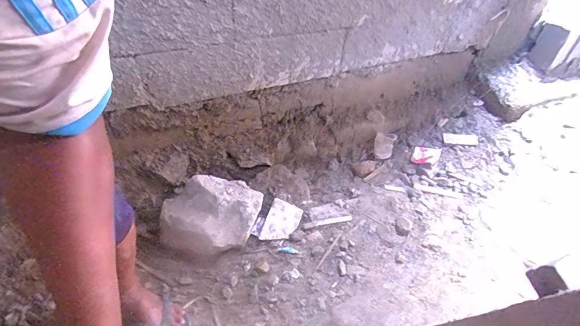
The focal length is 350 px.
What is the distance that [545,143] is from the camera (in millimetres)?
1289

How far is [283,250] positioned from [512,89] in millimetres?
1083

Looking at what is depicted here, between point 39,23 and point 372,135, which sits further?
point 372,135

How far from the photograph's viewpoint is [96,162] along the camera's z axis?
0.30 metres

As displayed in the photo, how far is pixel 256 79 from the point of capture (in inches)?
43.15

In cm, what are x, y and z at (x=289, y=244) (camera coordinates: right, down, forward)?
(-0.2, 25.1, 107.0)

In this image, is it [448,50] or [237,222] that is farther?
[448,50]

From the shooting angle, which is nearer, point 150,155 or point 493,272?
point 493,272

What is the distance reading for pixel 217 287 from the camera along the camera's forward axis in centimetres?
98.8

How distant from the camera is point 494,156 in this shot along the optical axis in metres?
1.31

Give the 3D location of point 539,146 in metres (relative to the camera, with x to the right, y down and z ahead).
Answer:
(0.903, -0.062, 1.295)

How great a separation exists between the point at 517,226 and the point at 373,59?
2.341 ft

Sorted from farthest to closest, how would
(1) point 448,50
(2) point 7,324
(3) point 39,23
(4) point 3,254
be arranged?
(1) point 448,50 → (4) point 3,254 → (2) point 7,324 → (3) point 39,23

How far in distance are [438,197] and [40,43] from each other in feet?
3.97

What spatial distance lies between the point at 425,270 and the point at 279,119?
674 mm

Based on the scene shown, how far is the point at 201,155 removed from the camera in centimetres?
117.8

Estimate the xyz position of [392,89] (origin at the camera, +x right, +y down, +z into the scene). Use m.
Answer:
(0.388, -0.282, 1.339)

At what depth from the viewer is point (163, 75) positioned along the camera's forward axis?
97.8cm

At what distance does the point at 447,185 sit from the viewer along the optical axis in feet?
4.04

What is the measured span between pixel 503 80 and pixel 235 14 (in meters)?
1.10

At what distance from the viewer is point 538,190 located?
1212mm

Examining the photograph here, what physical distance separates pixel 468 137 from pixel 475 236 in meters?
0.44

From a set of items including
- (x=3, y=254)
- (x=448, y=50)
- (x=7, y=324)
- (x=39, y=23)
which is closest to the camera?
(x=39, y=23)
